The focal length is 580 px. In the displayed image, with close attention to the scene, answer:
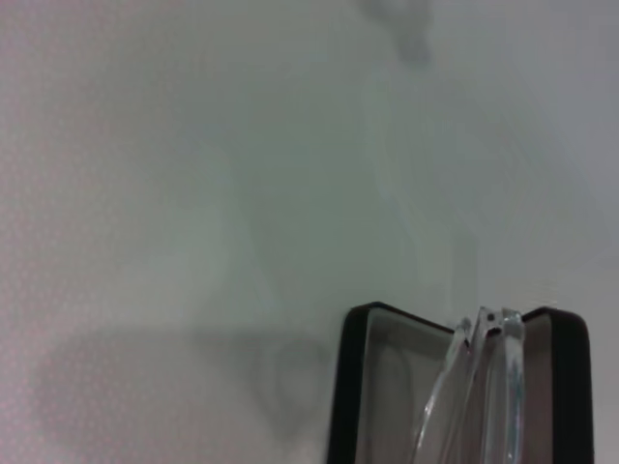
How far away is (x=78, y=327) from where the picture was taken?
0.180m

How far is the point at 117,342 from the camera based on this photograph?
0.606 ft

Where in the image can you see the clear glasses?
(483, 372)

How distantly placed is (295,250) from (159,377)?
7.3 centimetres

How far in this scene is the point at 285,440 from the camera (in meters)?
0.211

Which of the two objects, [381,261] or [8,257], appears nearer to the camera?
[8,257]

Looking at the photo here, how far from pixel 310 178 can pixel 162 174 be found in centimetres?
6.6

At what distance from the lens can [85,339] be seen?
0.180 m

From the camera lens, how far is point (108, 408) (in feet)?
0.585

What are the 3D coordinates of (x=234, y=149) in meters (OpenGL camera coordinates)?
(-0.032, 0.033, -0.228)

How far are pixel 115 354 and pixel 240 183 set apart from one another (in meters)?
0.078

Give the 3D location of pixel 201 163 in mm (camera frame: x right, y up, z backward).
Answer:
(-43, 26, -218)

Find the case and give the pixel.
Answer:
[350,387]

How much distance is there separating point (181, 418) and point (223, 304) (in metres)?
0.041

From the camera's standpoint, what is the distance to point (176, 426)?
18.8cm

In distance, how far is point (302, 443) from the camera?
0.215m

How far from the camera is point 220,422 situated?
0.198 metres
